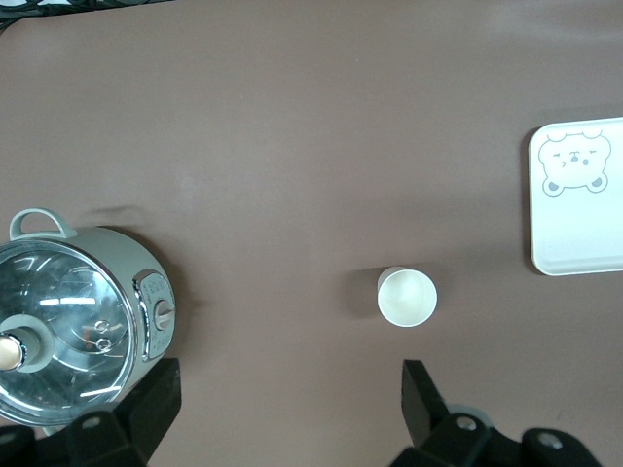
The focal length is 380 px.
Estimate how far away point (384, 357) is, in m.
0.592
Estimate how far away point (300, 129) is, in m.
0.560
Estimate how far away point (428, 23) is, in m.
0.537
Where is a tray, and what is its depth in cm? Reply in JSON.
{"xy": [584, 234], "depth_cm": 55.7}
